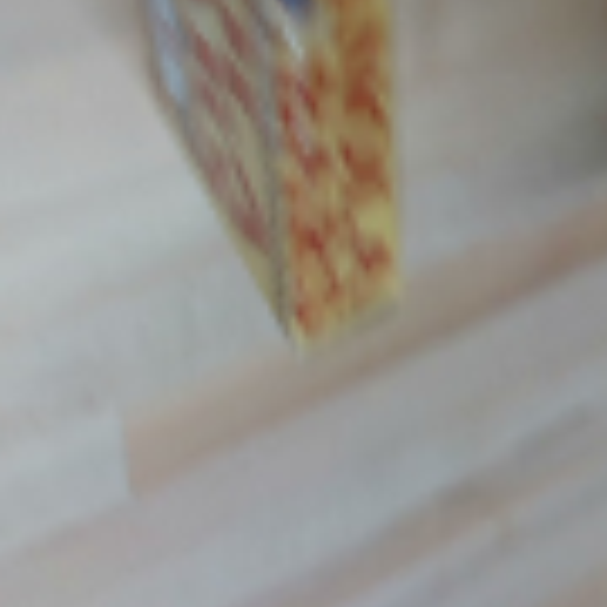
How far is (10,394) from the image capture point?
1.080ft

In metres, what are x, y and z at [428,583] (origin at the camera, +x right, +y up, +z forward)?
(0.074, -0.124, 0.493)

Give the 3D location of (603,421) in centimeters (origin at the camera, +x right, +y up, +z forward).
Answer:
(18.5, -5.4, 51.5)

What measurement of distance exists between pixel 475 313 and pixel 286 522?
0.126 m

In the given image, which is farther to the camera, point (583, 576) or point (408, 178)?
point (583, 576)

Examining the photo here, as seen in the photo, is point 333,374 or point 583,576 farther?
point 583,576

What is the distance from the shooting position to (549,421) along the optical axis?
493 millimetres

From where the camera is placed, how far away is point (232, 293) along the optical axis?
0.360 metres

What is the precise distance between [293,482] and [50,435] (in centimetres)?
12.5

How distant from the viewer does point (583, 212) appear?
44.2cm

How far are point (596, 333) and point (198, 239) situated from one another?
256 mm

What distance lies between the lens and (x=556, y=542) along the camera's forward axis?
21.10 inches

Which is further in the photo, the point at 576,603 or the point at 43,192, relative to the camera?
the point at 576,603

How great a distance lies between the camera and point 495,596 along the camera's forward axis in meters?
0.526

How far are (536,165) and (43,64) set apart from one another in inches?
9.42

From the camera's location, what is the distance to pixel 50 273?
319 millimetres

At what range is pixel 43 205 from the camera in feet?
1.015

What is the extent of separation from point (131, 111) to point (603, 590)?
0.435 m

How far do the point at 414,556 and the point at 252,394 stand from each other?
150 millimetres

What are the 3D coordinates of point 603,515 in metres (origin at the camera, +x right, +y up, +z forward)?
(0.197, -0.105, 0.551)

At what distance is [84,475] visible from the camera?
0.358m
